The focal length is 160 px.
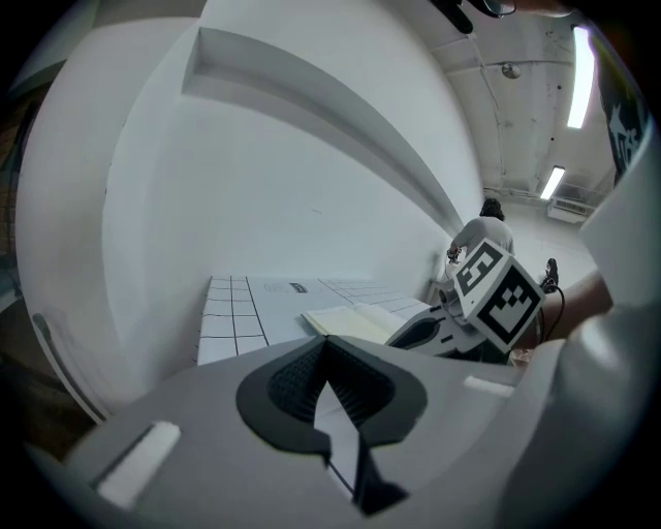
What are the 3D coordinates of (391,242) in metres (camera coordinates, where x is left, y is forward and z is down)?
(-0.378, 0.896, -0.128)

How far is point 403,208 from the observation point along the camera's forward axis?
2.848ft

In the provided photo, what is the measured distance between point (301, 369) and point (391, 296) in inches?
26.27

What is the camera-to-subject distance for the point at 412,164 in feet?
2.296

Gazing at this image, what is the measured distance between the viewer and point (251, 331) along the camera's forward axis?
25.7 centimetres

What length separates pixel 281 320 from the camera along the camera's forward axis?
316 millimetres

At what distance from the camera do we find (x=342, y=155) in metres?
0.551

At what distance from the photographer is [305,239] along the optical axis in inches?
22.88

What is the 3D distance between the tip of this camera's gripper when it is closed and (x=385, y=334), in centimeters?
28.3

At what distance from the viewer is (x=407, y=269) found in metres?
1.111

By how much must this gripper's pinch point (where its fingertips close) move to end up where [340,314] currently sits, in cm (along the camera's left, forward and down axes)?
(-2.2, 28.5, 8.0)

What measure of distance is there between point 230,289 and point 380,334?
402 mm

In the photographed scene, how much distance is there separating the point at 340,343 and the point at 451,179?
4.748ft

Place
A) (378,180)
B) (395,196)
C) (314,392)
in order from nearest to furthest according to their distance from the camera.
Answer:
(314,392) → (378,180) → (395,196)

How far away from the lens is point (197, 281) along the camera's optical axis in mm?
404

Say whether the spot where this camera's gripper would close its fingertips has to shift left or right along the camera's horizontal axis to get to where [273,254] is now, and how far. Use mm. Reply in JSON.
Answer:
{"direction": "left", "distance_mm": 204}

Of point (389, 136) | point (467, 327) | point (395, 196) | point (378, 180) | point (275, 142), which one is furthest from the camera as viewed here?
point (395, 196)

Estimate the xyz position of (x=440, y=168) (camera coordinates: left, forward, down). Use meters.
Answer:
(-0.710, 0.781, -0.603)

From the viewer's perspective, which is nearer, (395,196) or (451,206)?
(395,196)

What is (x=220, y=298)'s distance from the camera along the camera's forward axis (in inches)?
12.98

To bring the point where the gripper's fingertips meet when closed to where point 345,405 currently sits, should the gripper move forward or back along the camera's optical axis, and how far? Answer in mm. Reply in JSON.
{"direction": "back", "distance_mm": 33}

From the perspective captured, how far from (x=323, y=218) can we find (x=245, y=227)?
0.955 ft

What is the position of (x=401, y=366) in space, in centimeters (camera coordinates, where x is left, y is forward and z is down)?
(-3.3, 6.1, 4.8)

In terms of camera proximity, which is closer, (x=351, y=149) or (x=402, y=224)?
(x=351, y=149)

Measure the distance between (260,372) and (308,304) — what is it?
0.376 metres

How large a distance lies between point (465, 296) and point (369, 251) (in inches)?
27.25

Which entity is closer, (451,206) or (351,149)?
(351,149)
